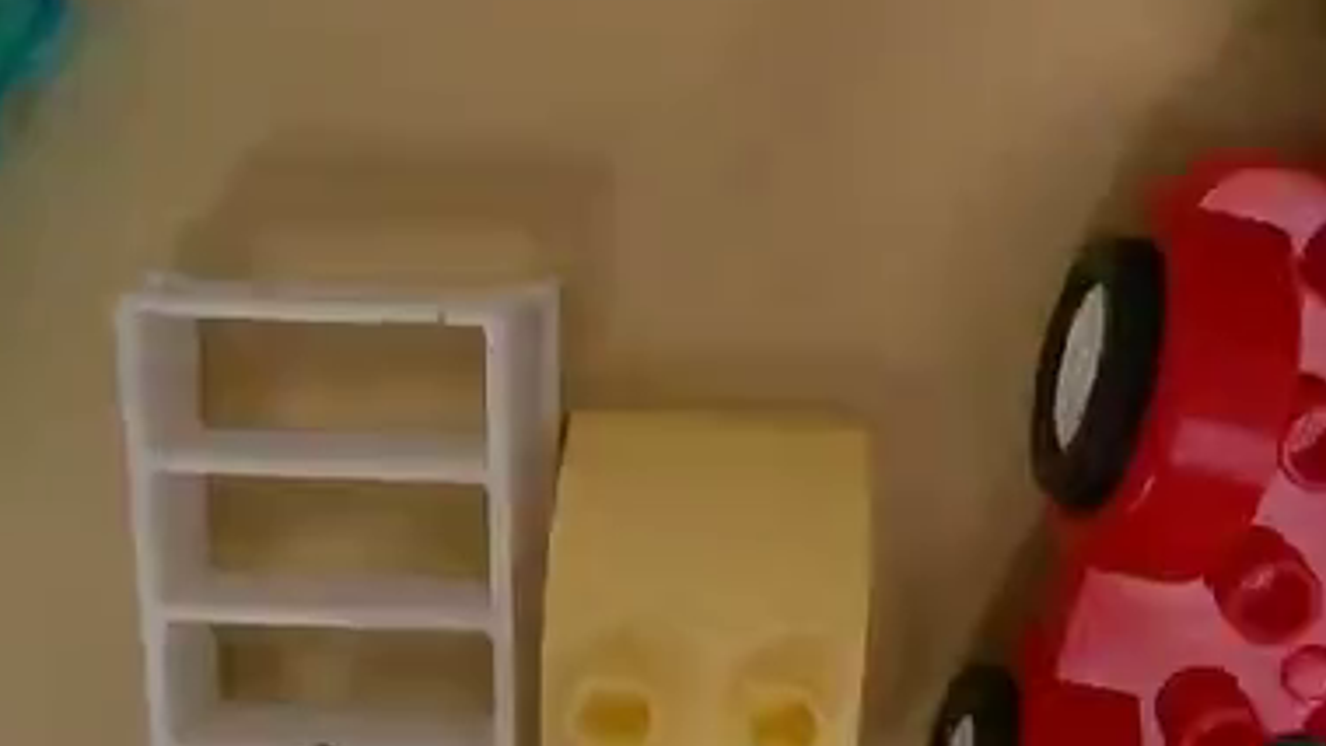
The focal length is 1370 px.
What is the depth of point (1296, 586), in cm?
13.3
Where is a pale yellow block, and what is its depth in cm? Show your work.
Location: (708, 656)
Endpoints: (543, 649), (861, 672)
Span in pixels = sqrt((861 - 543)**2 + (672 - 649)**2) = 319 px
Actual span ~ 3.2 cm
Depth = focal length * actual span / span in pixels = 1370 * 3.2 / 319 = 13.7 cm
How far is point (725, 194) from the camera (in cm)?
14.6
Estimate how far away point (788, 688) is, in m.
0.135
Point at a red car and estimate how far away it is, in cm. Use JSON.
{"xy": [1282, 590], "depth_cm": 13.3}
